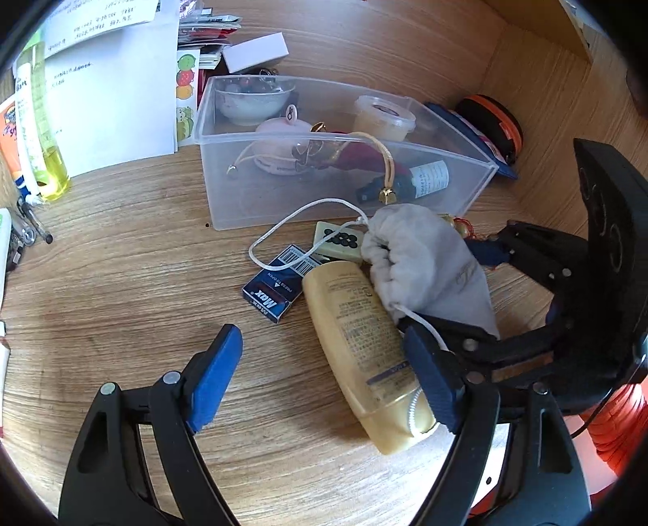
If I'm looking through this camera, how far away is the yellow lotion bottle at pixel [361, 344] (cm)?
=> Along the camera's viewing axis, the yellow lotion bottle at pixel [361, 344] is 11.0 centimetres out.
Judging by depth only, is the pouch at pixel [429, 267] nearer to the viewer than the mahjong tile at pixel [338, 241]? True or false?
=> True.
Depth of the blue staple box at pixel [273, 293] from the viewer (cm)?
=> Measured from the camera, the blue staple box at pixel [273, 293] is 13.6 centimetres away.
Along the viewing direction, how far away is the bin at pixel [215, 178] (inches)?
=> Looking through the camera, the bin at pixel [215, 178] is about 4.9 inches away.
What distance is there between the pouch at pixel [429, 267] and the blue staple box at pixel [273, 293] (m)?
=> The pouch at pixel [429, 267] and the blue staple box at pixel [273, 293] sit about 0.084 metres from each other.
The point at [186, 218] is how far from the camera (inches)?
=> The distance between the lens and the point at [186, 218] is 6.3 inches.
